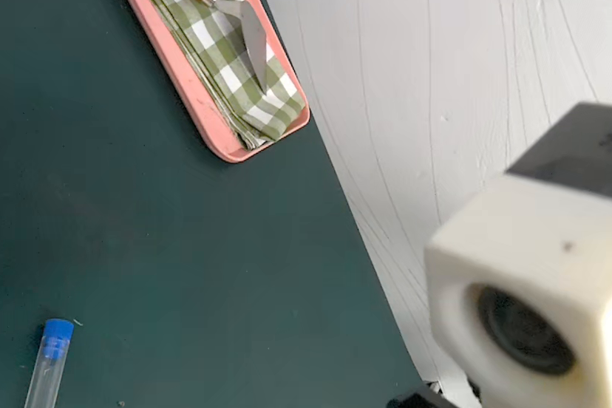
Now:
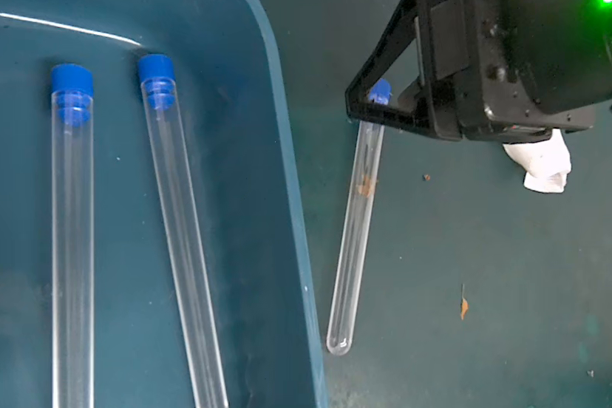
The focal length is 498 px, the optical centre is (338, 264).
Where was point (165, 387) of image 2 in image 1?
out of view
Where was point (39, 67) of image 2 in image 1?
out of view
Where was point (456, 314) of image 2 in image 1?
out of view
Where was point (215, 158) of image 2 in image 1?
out of view
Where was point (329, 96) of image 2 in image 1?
out of view
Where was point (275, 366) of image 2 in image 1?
out of view
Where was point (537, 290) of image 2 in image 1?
out of view
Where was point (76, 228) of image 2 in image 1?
out of view
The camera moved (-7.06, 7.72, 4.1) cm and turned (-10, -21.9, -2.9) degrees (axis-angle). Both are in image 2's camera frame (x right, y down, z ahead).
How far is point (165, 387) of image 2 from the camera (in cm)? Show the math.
In image 1: out of view, so can't triangulate
Depth ≈ 21.7 cm
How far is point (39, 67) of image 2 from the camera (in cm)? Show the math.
In image 1: out of view, so can't triangulate
Depth ≈ 20.6 cm
